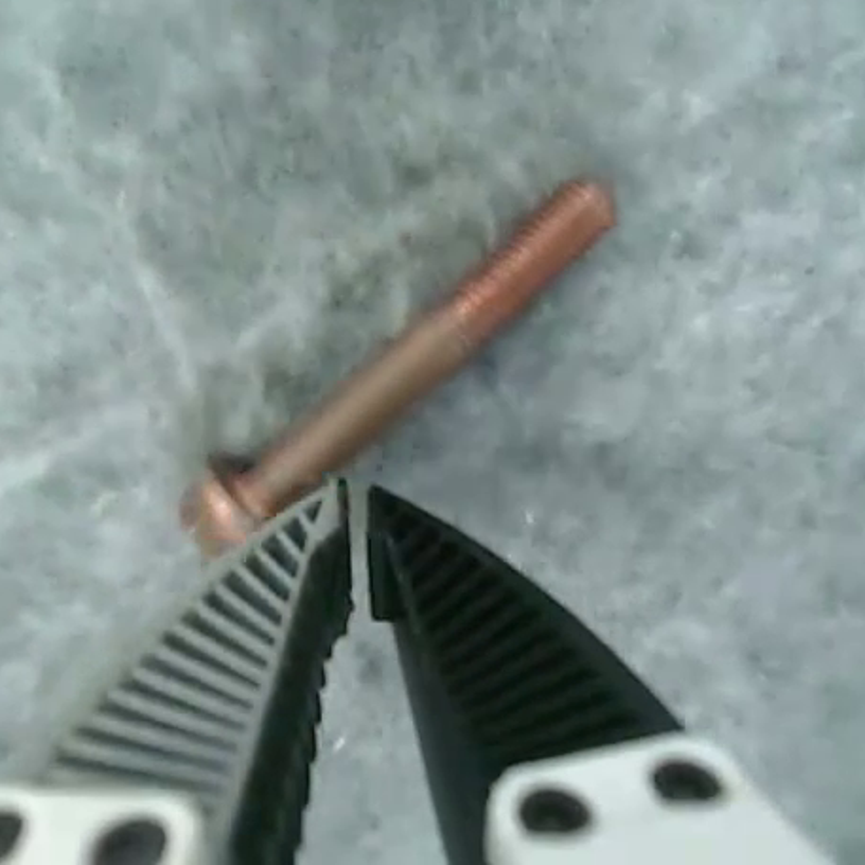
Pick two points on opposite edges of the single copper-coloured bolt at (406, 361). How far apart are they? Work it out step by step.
True size ≈ 7.9 cm
Edges: (191, 530), (613, 200)
Apparent size = √((613 - 191)² + (530 - 200)²) = 536 px
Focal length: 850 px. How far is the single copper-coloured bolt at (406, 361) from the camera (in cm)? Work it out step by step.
Distance = focal length · true size / apparent size = 850 · 7.9 / 536 = 12.5 cm
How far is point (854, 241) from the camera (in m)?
0.125
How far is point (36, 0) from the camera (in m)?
0.114
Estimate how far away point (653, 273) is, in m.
0.125
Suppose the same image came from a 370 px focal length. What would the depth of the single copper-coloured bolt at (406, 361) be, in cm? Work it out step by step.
Distance = focal length · true size / apparent size = 370 · 7.9 / 536 = 5.5 cm
